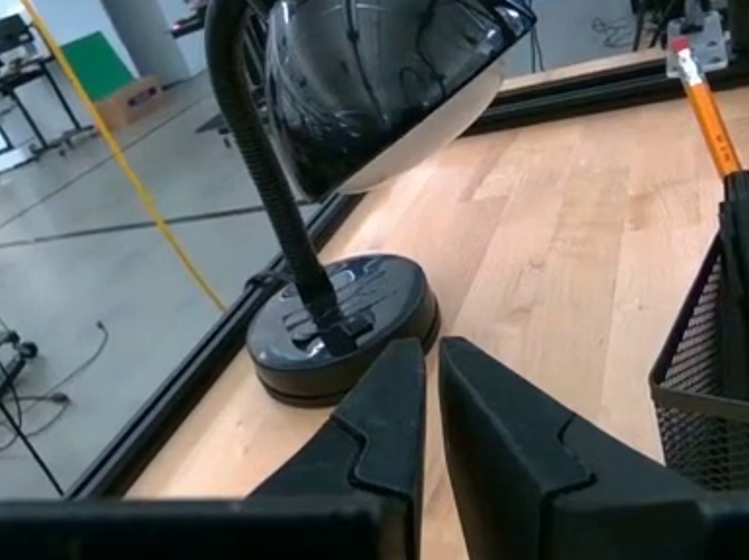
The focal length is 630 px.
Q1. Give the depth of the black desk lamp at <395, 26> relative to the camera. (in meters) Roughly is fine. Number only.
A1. 0.25

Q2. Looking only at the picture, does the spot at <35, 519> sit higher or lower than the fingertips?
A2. lower

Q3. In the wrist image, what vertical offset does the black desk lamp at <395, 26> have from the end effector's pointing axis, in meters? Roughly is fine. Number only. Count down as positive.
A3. -0.05

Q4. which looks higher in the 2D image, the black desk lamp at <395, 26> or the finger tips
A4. the black desk lamp at <395, 26>

